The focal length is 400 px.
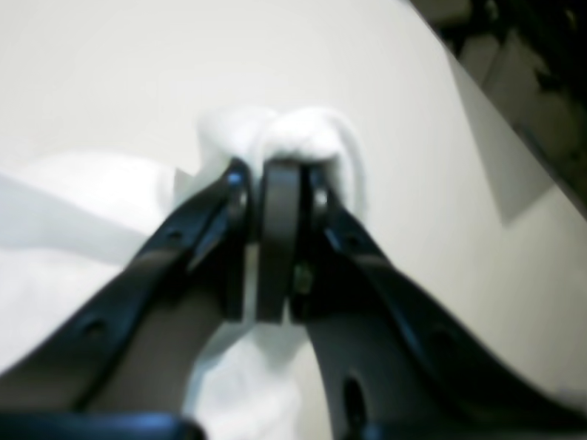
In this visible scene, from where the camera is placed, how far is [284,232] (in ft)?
0.319

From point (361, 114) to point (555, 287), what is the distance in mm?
301

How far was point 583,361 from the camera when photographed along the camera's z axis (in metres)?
0.449

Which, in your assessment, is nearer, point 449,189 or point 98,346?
point 98,346

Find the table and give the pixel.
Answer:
(14, 36)

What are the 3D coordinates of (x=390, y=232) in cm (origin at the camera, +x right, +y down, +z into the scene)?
(9.6, 1.2, 40.9)

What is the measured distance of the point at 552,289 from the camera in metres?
0.477

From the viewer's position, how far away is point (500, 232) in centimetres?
48.0

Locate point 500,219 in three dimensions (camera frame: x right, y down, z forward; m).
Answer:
(0.246, -0.001, 0.492)

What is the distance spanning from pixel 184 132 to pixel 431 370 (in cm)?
33.7

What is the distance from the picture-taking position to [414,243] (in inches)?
16.44

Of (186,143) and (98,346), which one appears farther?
(186,143)

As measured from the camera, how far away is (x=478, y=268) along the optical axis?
442 mm

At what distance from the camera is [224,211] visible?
96 mm

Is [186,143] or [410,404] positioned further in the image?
[186,143]

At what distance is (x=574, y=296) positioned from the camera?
19.24 inches

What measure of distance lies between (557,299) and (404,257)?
20.9cm

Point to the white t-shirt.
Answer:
[14, 258]
